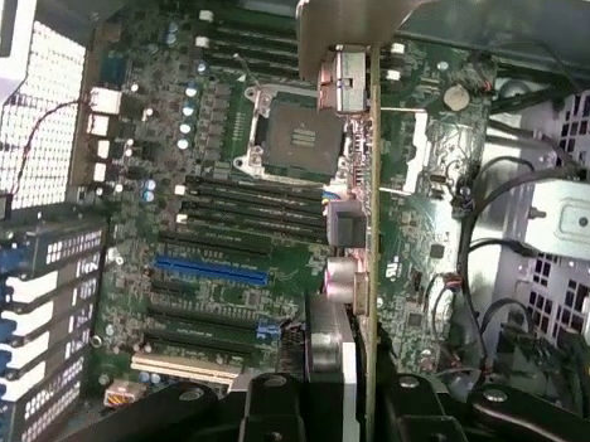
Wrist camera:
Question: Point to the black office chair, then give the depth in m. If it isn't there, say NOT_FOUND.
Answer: NOT_FOUND

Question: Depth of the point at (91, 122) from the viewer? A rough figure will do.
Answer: 0.37 m.

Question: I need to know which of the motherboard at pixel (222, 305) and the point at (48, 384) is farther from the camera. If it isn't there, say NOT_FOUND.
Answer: The motherboard at pixel (222, 305).

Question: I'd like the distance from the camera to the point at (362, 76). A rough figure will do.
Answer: 0.12 m.

